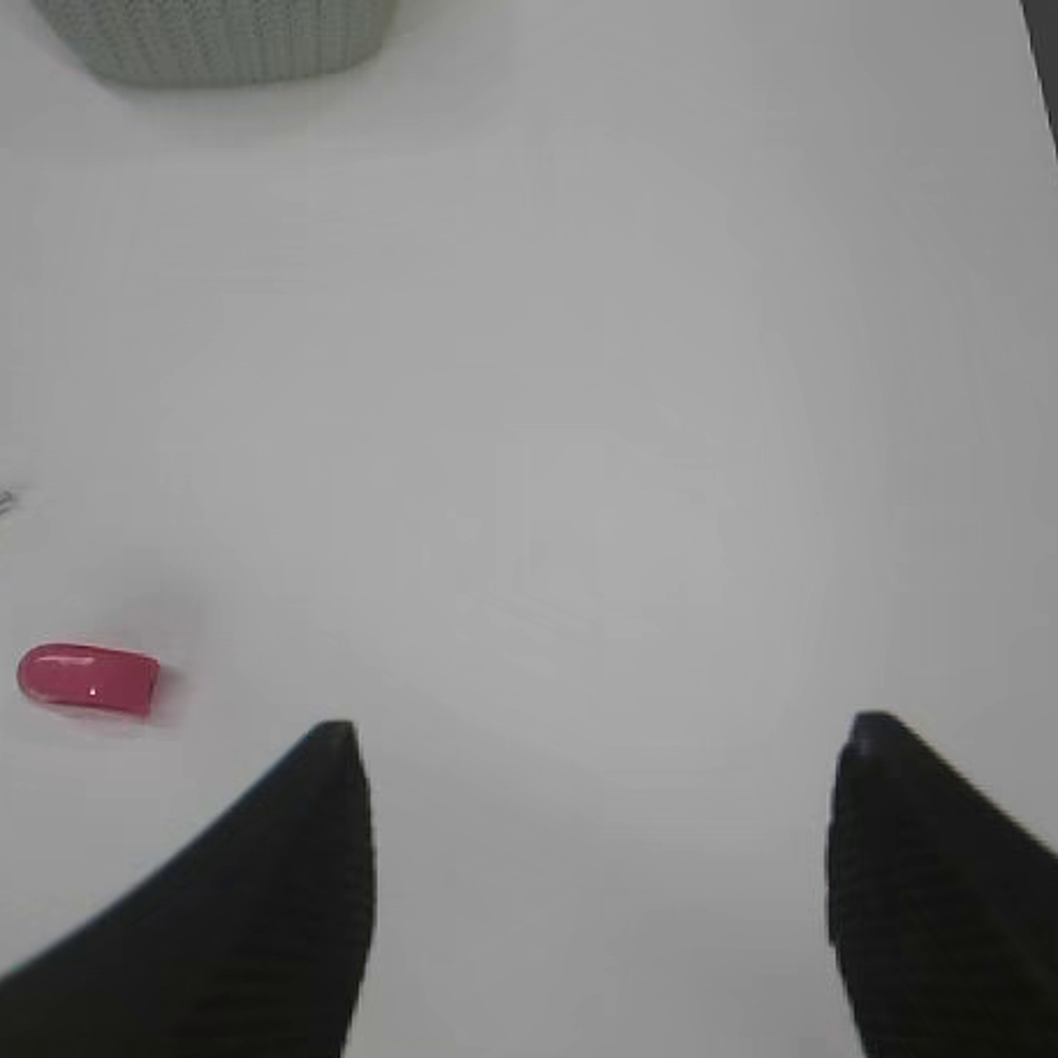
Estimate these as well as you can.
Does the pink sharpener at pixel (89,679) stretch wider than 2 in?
No
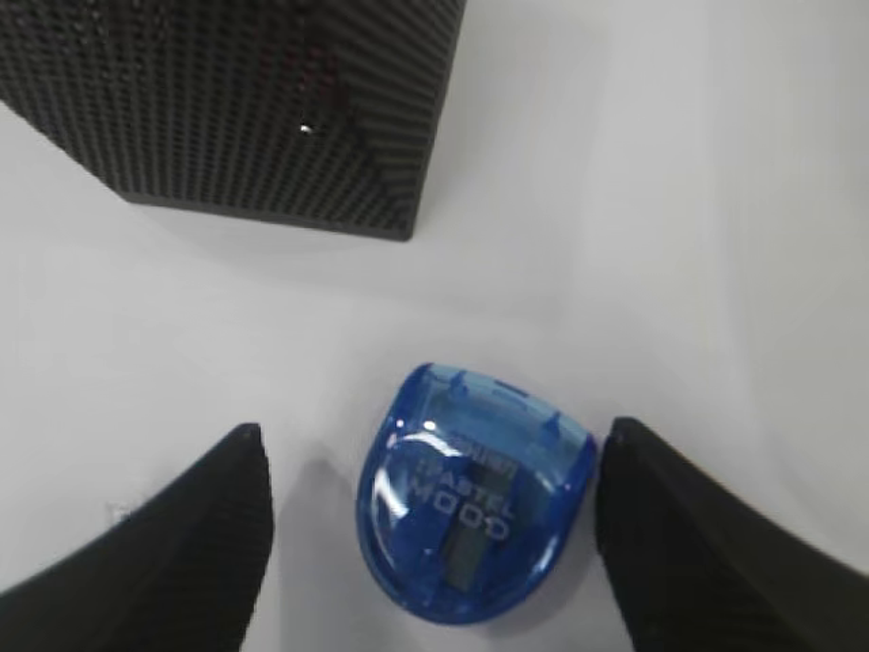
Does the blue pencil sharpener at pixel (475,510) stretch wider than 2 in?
No
